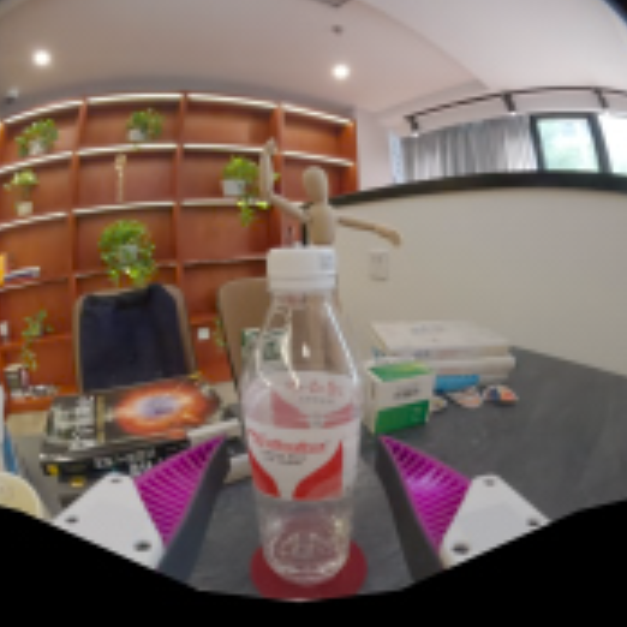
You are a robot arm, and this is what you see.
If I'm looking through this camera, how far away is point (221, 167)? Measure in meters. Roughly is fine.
2.2m

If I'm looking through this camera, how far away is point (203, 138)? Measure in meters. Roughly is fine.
2.1m

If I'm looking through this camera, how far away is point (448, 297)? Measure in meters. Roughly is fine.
0.8m

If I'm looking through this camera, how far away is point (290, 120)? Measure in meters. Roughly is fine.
2.4m

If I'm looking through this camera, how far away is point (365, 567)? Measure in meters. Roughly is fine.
0.2m

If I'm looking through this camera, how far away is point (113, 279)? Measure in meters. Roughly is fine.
1.7m

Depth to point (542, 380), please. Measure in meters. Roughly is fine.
0.5m

